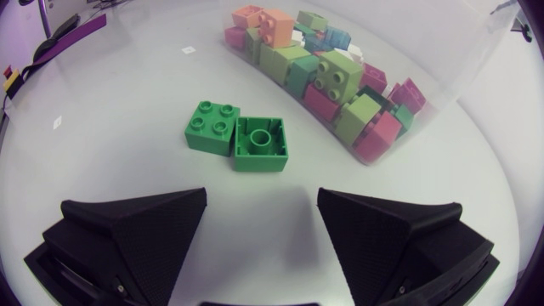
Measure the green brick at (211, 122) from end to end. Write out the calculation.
Real span ≈ 3.5 cm
Endpoints: (205, 151), (216, 104)
Span in the image = √((216 − 205)² + (151 − 104)²) = 48 px
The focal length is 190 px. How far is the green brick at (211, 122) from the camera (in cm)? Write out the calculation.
Depth = focal length × real span ÷ span in the image = 190 × 3.5 ÷ 48 = 13.9 cm
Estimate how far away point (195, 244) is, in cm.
9.8
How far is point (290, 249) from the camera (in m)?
0.10
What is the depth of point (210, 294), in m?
0.08
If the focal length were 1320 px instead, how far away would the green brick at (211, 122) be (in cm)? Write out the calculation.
Depth = focal length × real span ÷ span in the image = 1320 × 3.5 ÷ 48 = 96.2 cm
